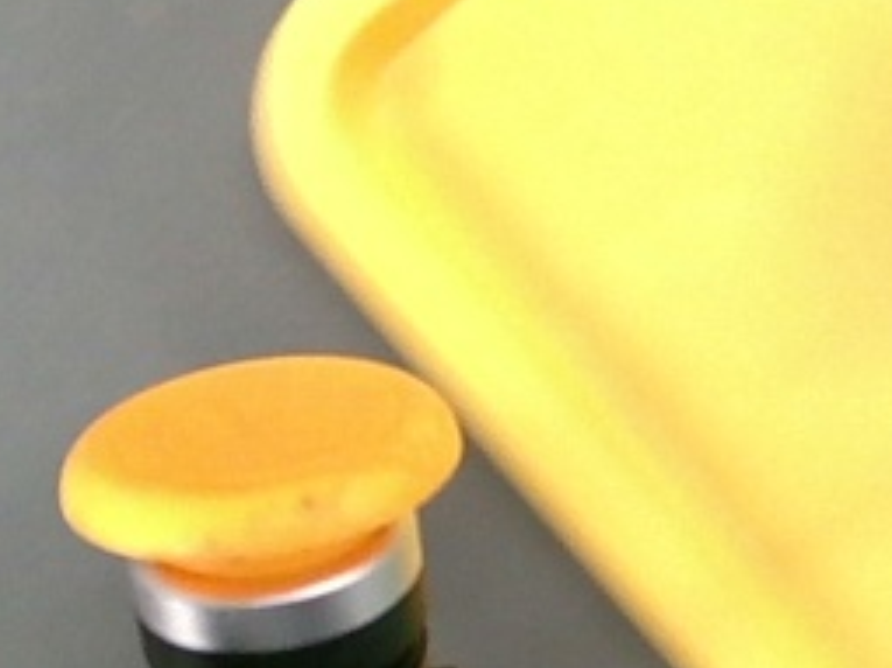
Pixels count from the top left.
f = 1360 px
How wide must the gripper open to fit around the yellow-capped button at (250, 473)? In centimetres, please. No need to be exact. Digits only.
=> 4
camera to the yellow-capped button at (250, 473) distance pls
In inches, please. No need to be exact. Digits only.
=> 5
